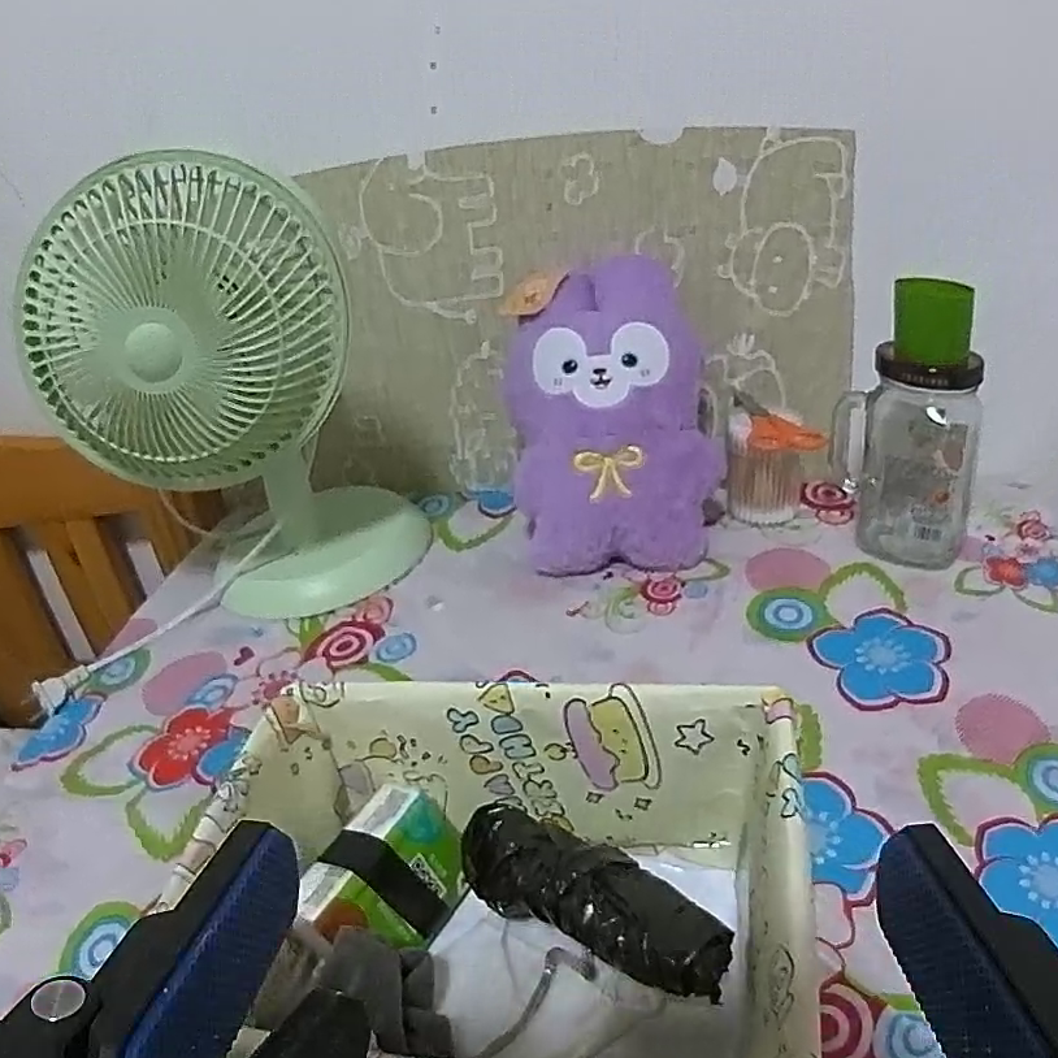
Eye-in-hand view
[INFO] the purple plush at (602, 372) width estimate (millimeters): 122
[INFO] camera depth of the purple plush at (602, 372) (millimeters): 503
